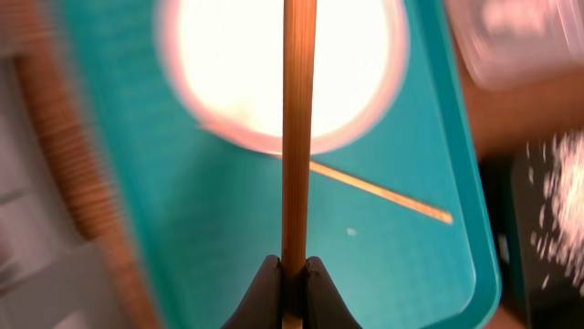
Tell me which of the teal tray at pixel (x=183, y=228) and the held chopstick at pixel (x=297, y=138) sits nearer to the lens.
The held chopstick is closest.
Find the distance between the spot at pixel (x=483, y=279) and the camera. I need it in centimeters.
It's roughly 29.1 centimeters from the lens.
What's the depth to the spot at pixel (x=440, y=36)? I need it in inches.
10.2 inches or so.
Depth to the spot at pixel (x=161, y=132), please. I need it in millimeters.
Approximately 248 millimeters.
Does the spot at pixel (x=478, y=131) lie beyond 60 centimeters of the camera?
No
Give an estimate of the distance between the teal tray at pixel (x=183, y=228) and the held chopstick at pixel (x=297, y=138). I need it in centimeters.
It comes to 21.4 centimeters.
